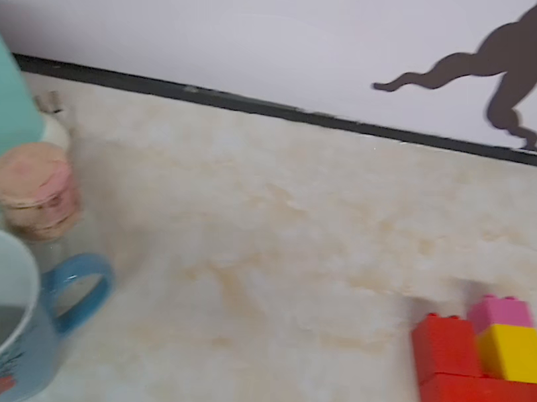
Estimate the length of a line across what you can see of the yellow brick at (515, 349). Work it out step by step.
Actual size ≈ 3.8 cm
Endpoints: (513, 380), (518, 326)
Apparent size = √((518 - 513)² + (380 - 326)²) = 54 px
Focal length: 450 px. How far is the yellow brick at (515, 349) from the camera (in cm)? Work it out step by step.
Distance from the camera = focal length · actual size / apparent size = 450 · 3.8 / 54 = 31.7 cm
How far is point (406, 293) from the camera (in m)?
0.366
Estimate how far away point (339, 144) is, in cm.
45.1
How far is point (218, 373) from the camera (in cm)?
32.2
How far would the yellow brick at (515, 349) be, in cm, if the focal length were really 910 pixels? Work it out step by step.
Distance from the camera = focal length · actual size / apparent size = 910 · 3.8 / 54 = 64.0 cm
